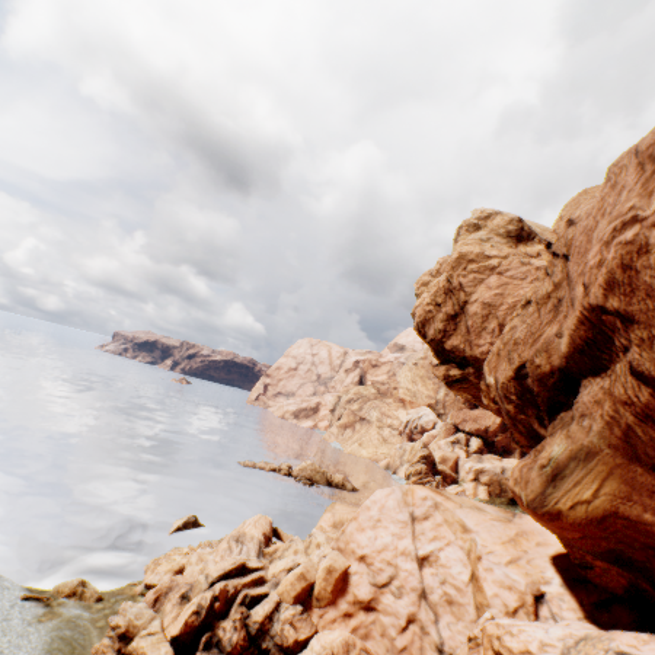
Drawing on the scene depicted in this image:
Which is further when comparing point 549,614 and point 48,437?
point 48,437

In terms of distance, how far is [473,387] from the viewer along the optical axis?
169ft

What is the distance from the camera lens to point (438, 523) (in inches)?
796

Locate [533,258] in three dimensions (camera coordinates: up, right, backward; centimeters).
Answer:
(734, 2230, -5317)

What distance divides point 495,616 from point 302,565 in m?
8.75

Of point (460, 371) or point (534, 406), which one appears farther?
point (460, 371)

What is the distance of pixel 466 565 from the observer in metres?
18.7

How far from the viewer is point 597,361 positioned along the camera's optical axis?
12.7 meters

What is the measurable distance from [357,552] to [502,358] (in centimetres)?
1085

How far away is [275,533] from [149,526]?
14189mm

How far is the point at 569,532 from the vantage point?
46.0ft

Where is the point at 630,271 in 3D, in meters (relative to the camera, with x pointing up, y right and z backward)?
(1.19, 6.69, -10.93)

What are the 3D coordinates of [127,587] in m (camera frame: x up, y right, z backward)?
(-15.34, -11.81, -25.85)

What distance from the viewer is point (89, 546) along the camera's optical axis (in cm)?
2941

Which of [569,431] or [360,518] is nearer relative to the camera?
[569,431]

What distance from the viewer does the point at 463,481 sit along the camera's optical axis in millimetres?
77792

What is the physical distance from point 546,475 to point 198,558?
63.5 ft

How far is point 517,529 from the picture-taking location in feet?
63.3

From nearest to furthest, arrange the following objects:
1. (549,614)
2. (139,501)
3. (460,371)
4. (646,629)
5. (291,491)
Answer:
(646,629)
(549,614)
(139,501)
(460,371)
(291,491)

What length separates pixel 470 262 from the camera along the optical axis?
5140cm

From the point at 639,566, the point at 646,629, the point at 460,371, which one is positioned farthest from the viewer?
the point at 460,371

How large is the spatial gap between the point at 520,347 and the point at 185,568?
69.0ft

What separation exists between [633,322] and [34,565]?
103 feet
